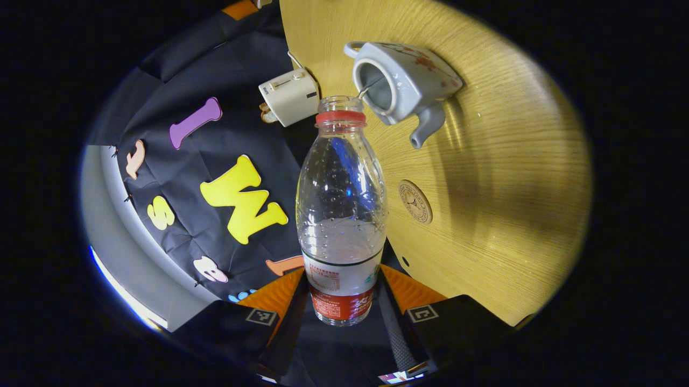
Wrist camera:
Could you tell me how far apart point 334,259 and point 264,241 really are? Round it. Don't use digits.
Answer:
twenty-eight inches
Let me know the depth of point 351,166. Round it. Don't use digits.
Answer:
three inches
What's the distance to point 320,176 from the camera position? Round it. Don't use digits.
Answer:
three inches
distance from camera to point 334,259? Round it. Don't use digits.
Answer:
three inches
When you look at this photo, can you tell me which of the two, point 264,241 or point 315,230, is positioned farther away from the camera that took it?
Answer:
point 264,241
